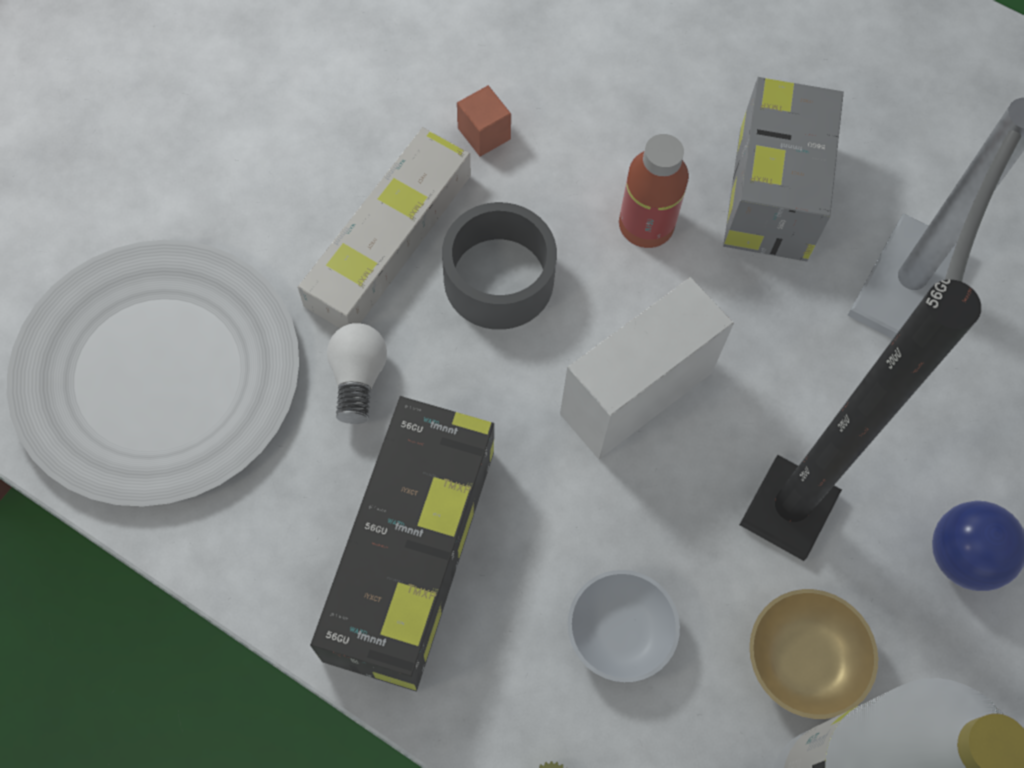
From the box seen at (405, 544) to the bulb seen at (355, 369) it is 15.6 cm.
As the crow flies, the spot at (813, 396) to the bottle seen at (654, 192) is 20.9 cm.
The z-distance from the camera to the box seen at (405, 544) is 87.1 cm.
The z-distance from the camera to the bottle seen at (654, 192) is 96.7 cm.
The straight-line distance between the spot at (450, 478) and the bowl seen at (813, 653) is 29.8 cm.
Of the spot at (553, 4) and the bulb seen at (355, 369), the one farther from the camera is the spot at (553, 4).
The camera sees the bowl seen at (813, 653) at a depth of 91.3 cm.
